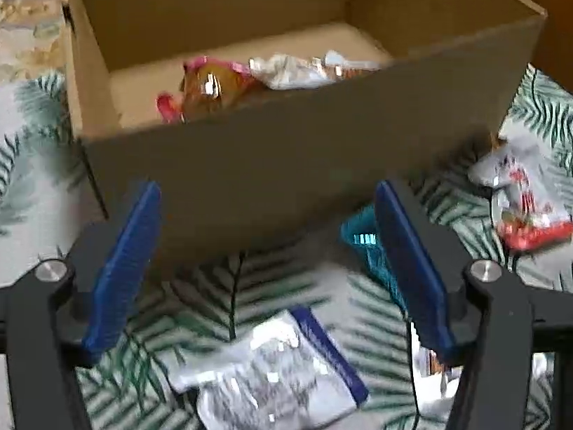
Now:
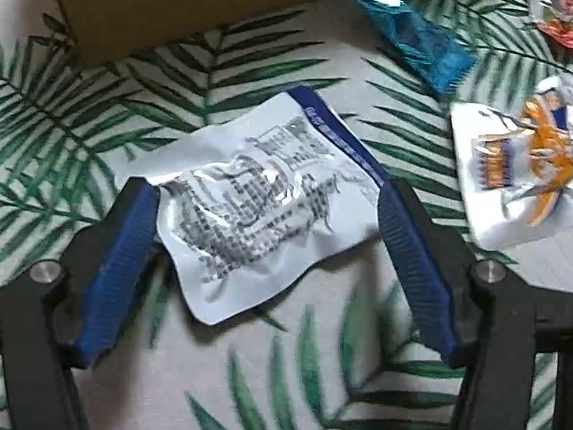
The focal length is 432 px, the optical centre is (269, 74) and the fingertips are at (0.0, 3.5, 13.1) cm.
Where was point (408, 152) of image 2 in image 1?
[375, 353]
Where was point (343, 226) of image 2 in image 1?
[319, 411]
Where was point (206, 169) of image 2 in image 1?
[230, 373]
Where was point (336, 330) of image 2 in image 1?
out of view
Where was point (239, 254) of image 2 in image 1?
[248, 427]
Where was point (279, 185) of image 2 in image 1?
[276, 386]
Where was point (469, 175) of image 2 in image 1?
[418, 367]
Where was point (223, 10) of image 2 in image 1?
[242, 234]
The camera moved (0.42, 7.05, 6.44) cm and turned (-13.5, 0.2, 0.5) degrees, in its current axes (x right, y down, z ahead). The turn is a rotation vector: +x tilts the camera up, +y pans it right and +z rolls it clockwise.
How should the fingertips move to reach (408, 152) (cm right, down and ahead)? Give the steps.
In image 1: (375, 353)
Lens distortion: too large to triangulate
Depth ≈ 15.8 cm
Right of the camera ≈ 5.3 cm
Down from the camera ≈ 3.0 cm
Offset = (right, down, depth) − fingertips = (5.3, 3.0, 15.8) − (0.0, 3.5, 13.1) = (5.3, -0.5, 2.7) cm
Would the fingertips close on that exact spot? no
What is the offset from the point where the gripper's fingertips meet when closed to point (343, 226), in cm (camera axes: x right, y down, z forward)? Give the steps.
In image 1: (319, 411)
Lens distortion: too large to triangulate
Depth ≈ 13.0 cm
Right of the camera ≈ 2.3 cm
Down from the camera ≈ 4.9 cm
Offset = (right, down, depth) − fingertips = (2.3, 4.9, 13.0) − (0.0, 3.5, 13.1) = (2.3, 1.4, -0.1) cm
Would the fingertips close on that exact spot? maybe
